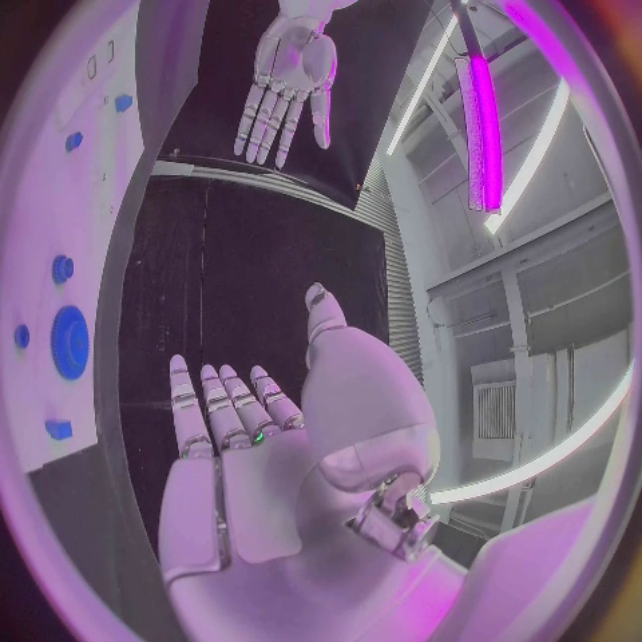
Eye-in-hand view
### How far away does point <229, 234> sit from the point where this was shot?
Roughly 70.2 centimetres.

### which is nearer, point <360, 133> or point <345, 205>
Point <360, 133>.

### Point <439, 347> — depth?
Roughly 163.6 centimetres.

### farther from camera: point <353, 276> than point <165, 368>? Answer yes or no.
Yes.

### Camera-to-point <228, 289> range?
Roughly 68.9 centimetres.

